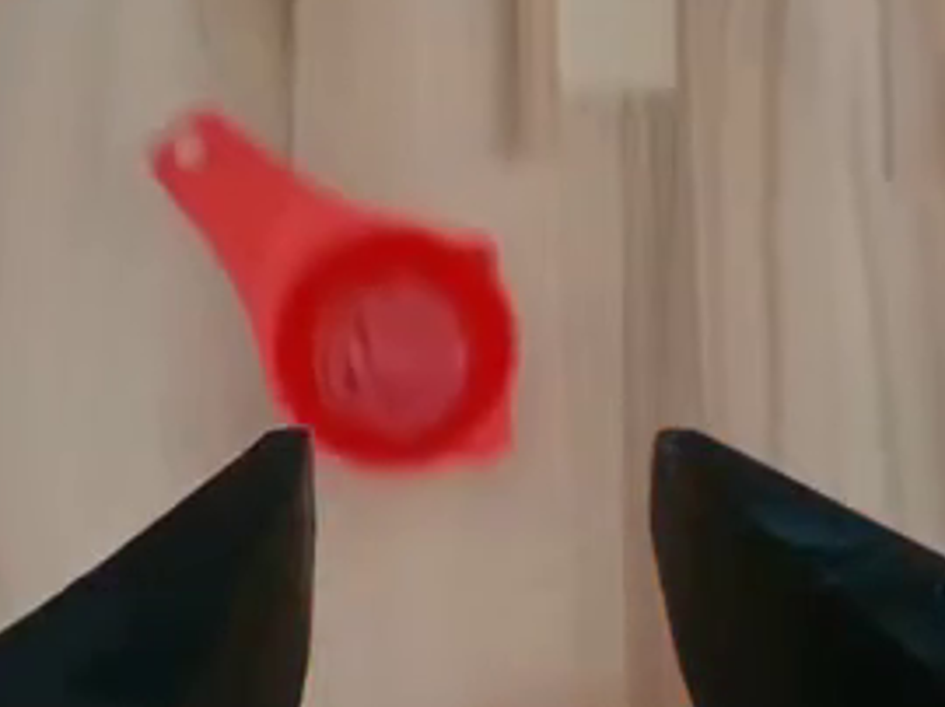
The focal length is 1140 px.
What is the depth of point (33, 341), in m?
0.393
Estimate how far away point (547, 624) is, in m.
0.375
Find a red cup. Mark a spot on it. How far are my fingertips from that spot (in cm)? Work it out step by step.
Where the fingertips would meet: pixel (497, 470), depth ≈ 10.9 cm
Red cup: pixel (372, 292), depth ≈ 37.4 cm
Forward = object depth - fingertip depth = 37.4 - 10.9 = 26.5 cm
Right of the fingertips ≈ -1.6 cm
Down from the fingertips ≈ -1.4 cm
Distance = sqrt(forward^2 + right^2 + down^2) = sqrt(26.5^2 + (-1.6)^2 + (-1.4)^2) = 26.6 cm
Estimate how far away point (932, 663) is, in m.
0.063
